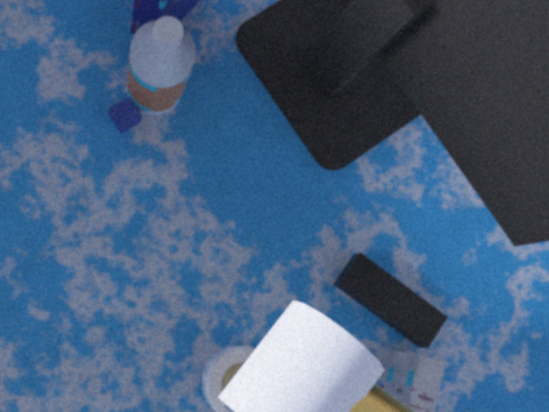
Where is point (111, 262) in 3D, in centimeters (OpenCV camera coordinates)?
(-19.3, 6.7, 89.0)

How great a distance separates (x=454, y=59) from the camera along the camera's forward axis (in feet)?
2.453

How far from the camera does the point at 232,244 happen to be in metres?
0.926

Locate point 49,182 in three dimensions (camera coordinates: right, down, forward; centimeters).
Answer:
(-26.7, -2.8, 88.6)

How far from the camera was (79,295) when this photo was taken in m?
0.876

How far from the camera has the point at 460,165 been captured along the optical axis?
2.798 feet

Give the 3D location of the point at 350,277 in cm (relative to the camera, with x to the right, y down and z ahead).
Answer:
(8.9, 8.5, 92.5)

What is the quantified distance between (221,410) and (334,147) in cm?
34.6

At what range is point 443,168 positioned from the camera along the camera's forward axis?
100.1 cm

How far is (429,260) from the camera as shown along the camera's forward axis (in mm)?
979

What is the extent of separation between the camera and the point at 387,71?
39.05 inches

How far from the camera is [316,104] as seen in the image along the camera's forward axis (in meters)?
0.965

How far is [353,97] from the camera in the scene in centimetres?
97.6
